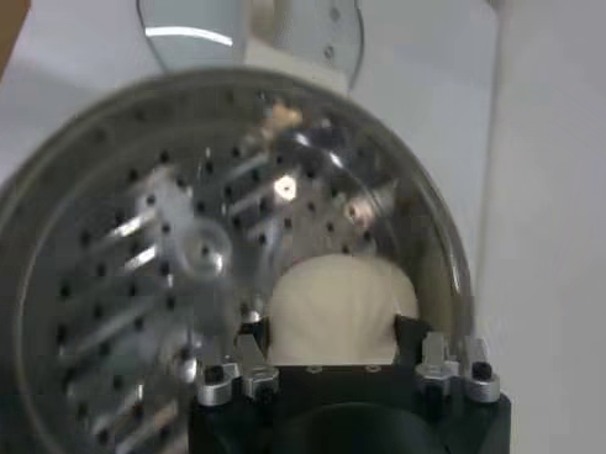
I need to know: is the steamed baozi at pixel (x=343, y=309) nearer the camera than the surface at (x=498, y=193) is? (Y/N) Y
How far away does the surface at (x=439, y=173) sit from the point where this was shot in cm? 56.0 centimeters
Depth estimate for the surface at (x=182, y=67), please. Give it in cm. 47.9 centimeters
